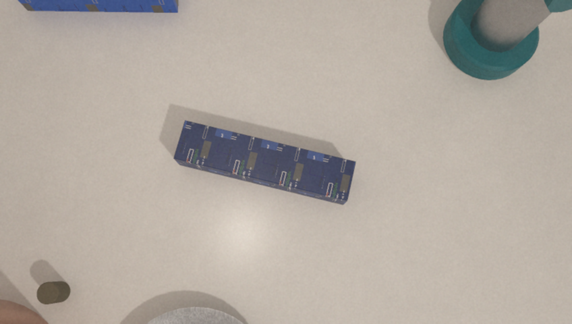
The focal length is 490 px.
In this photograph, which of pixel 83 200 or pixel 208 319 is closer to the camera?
pixel 208 319

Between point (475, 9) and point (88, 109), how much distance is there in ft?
1.585

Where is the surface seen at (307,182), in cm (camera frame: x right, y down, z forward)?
(2.3, 2.3, 53.3)

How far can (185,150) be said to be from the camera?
53.8cm

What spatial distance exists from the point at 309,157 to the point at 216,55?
0.598 ft

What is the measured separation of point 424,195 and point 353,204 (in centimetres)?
8.5

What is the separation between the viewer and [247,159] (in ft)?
1.762

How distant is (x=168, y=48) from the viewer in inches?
23.76

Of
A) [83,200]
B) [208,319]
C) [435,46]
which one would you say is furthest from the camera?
[435,46]

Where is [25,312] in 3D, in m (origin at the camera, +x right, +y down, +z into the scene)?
(-0.276, 0.160, 0.515)

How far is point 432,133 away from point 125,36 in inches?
15.65

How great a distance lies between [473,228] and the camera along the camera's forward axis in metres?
0.564

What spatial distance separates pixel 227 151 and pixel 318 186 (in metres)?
0.107

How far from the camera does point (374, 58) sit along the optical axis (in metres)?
0.607

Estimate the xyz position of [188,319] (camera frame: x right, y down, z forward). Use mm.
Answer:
(-104, 169, 520)

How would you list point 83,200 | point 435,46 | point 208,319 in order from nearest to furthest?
point 208,319 → point 83,200 → point 435,46

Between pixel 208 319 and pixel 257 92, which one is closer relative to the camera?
pixel 208 319

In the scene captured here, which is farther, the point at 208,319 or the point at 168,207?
the point at 168,207

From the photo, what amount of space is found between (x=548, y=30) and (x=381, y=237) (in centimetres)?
34.7

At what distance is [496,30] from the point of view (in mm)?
537

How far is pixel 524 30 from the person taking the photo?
1.710ft

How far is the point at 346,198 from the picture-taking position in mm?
530

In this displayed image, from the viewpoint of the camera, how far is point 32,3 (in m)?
0.591
